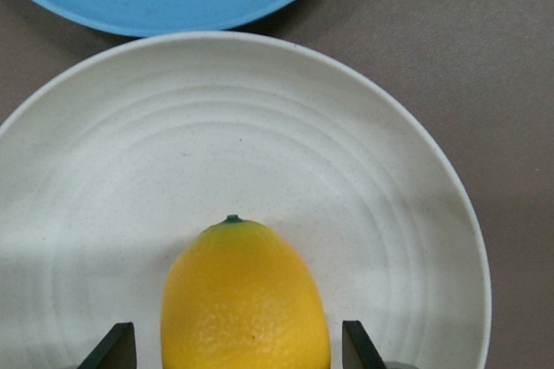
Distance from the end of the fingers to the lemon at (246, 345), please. roughly 5.7 centimeters
